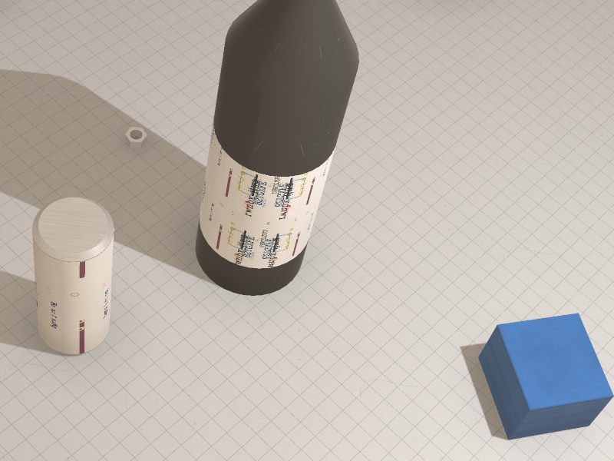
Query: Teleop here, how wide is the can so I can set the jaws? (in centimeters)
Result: 5.1
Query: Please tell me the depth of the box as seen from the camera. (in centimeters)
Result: 84.6
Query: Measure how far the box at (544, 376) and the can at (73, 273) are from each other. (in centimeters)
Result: 35.0
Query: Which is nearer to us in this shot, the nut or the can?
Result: can
